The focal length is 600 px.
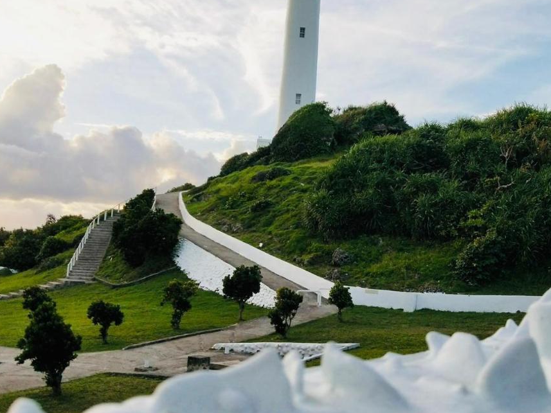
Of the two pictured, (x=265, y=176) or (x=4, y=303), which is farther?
(x=265, y=176)

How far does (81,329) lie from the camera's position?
1440 centimetres

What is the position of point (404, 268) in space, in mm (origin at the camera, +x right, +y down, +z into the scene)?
(3636, 1736, 16813)

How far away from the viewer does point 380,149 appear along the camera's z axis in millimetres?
22717

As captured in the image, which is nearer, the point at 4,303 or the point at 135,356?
the point at 135,356

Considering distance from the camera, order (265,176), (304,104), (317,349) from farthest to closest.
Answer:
(304,104) > (265,176) > (317,349)

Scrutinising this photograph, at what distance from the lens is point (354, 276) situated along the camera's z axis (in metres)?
17.0

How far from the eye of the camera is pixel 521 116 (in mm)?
22295

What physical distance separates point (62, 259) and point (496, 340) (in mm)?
28008

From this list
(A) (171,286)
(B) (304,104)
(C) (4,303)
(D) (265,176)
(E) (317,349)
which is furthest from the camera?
(B) (304,104)

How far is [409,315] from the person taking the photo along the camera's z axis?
46.9 ft

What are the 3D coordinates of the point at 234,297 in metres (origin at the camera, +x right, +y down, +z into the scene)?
(-0.96, 2.18, 14.42)

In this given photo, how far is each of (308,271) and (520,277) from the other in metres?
5.89

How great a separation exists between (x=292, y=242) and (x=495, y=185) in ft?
22.5

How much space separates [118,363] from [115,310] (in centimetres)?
214

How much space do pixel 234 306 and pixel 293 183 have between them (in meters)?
10.8

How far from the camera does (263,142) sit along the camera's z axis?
4163cm

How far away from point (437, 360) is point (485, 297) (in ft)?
46.3

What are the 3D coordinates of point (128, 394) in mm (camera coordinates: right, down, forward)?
(-2035, 2598, 8420)

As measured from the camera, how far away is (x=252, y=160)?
123 ft

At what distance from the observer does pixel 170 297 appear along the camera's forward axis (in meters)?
14.6

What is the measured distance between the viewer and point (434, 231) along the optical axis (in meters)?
18.1
